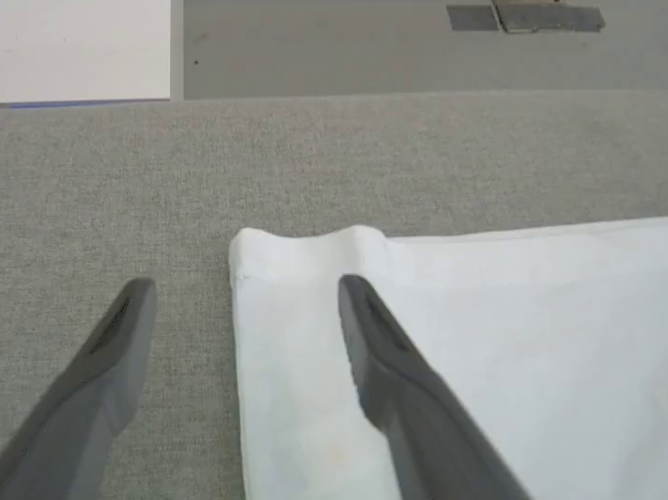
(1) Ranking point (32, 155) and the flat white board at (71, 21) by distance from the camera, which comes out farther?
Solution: The flat white board at (71, 21).
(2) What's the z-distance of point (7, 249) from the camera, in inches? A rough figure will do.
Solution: Roughly 7 in.
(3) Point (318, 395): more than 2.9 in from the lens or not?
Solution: Yes.
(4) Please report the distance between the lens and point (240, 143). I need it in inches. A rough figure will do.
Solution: Roughly 8 in.
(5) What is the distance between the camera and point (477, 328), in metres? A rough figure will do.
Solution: Roughly 0.19 m.
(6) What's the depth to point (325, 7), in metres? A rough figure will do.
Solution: Roughly 0.74 m.
